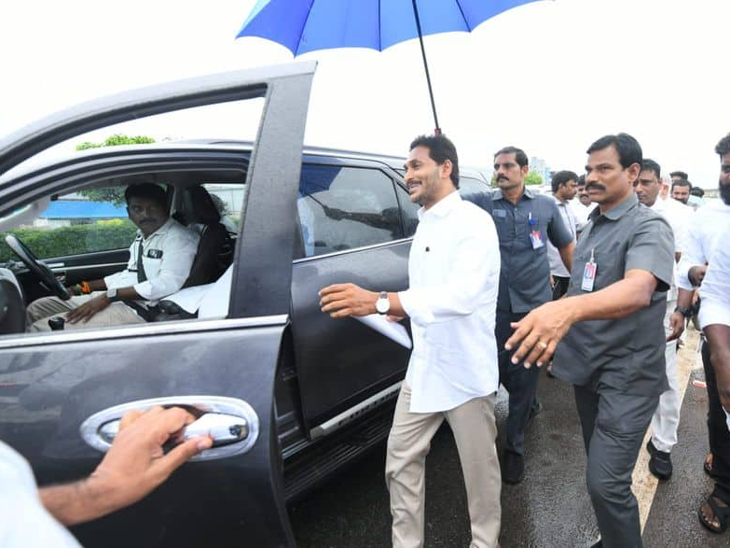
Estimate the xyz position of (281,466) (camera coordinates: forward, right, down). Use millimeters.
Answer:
(1241, -241, 552)

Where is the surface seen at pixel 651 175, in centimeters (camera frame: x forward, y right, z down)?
(338, 225, -77)

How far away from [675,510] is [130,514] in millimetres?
2429

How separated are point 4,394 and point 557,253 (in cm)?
421

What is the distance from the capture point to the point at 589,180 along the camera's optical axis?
166 cm

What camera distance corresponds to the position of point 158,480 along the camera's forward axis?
86cm

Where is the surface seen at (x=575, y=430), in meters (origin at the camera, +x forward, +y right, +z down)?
(2.91, 1.42, 1.06)

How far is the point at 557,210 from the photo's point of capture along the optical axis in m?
2.92

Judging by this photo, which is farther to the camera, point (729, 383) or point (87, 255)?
point (87, 255)

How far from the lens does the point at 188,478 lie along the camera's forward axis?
1.04 m

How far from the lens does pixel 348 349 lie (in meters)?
1.83

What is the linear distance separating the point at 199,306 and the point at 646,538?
2271 mm

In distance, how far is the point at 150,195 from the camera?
2.45 m

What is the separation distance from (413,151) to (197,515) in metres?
1.49

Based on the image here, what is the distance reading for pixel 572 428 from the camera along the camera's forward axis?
2949 millimetres

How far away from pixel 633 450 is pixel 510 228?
1552 mm

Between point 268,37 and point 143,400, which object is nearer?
point 143,400

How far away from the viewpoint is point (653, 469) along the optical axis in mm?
2419

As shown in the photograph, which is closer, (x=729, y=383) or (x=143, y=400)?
(x=143, y=400)

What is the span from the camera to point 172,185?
2698mm

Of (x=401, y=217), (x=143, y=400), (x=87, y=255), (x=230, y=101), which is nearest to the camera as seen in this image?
(x=143, y=400)

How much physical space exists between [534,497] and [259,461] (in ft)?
5.95

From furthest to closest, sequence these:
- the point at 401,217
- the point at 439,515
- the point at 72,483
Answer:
the point at 401,217 > the point at 439,515 > the point at 72,483
